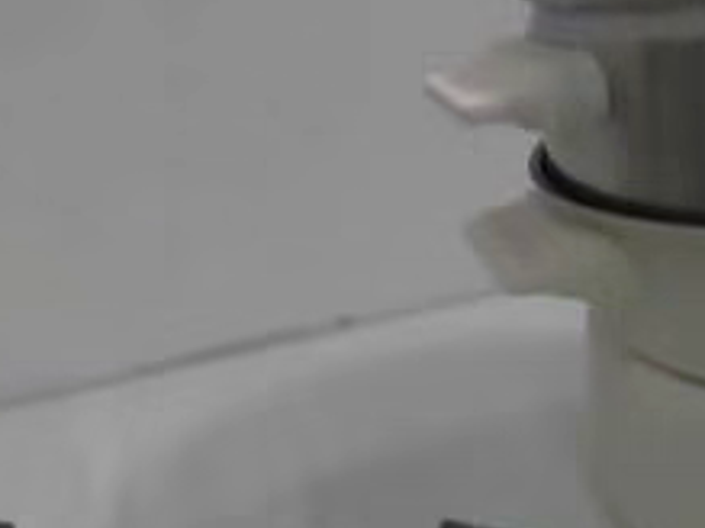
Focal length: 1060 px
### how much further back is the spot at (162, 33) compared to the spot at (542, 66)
293 millimetres

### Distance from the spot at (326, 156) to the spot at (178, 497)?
257 millimetres

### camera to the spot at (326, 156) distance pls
693 millimetres

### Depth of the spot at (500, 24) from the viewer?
687 millimetres

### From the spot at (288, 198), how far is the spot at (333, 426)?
176 millimetres

